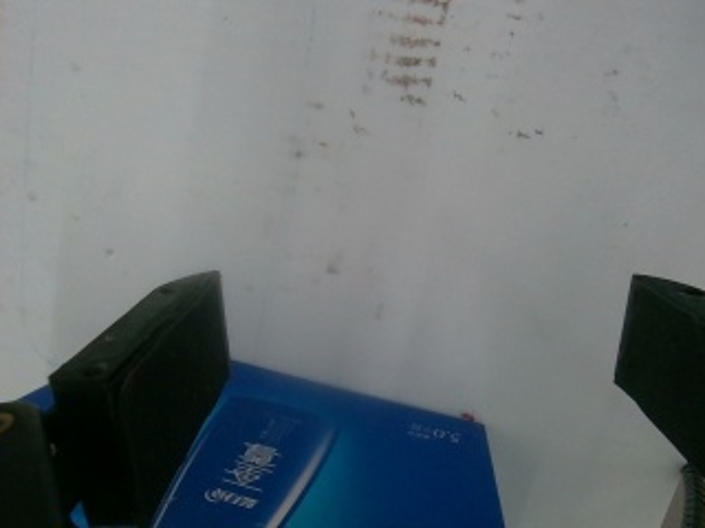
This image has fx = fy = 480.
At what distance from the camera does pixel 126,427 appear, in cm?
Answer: Around 6.2 cm.
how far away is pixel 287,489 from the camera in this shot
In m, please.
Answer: Roughly 0.221 m.
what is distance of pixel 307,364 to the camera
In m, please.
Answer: Pixel 307,364 sits about 0.318 m away.
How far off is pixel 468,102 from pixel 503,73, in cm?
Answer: Roughly 2.5 cm.
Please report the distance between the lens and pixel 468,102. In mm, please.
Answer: It's roughly 274 mm from the lens.
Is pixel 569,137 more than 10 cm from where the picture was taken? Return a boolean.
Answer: True
